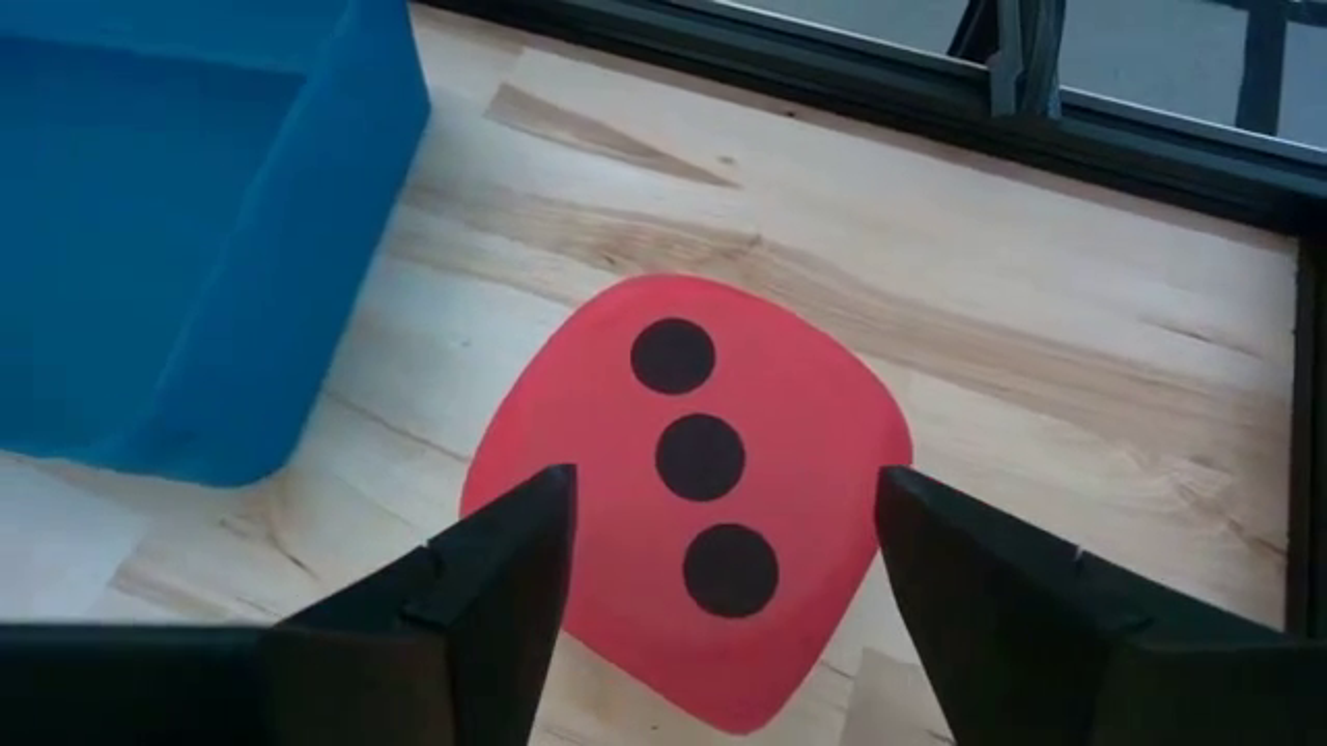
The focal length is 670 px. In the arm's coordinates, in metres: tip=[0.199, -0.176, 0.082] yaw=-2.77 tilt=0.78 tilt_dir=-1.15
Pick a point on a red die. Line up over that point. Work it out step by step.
Red die: at (726, 425)
Going straight down, the gripper lands at: (725, 510)
Gap right in the image: about 0.001 m
Gap up in the image: about 0.017 m
Image right, in the arm's axes = (cos(yaw), sin(yaw)) = (cos(-2.77), sin(-2.77)) = (-0.932, -0.363)
Image up, in the arm's axes = (-sin(yaw), cos(yaw)) = (0.363, -0.932)
Move = gap right * image right + gap up * image up = 0.001 * (-0.932, -0.363) + 0.017 * (0.363, -0.932) = (0.005, -0.016) m
Goal = tip + move = (0.199, -0.176) + (0.005, -0.016) = (0.204, -0.192) m
Length of the move = sqrt(0.005^2 + (-0.016)^2) = 0.017 m
Already lined up (within 0.02 m)? 0.017 < 0.02, so yes
